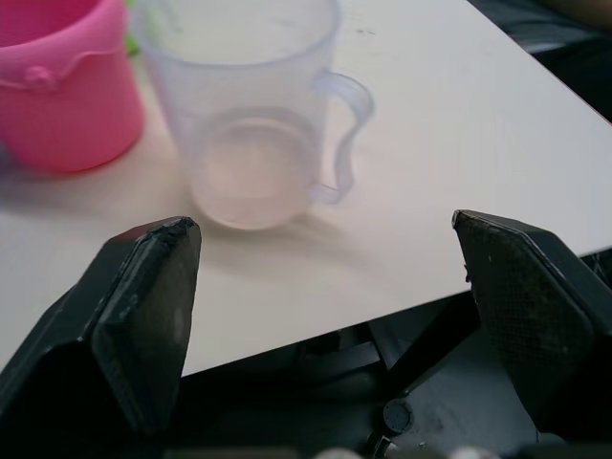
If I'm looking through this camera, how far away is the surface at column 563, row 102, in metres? Somewhere near 0.325 metres.
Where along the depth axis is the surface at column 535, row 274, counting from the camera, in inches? That's 2.6 inches.
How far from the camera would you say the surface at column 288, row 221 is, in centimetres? 23.7 centimetres from the camera.
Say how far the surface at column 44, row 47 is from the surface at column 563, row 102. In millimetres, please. Around 381 millimetres, point to point.
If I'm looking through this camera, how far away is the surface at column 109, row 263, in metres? Close to 0.064 metres.
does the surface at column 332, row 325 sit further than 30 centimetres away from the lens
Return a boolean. False
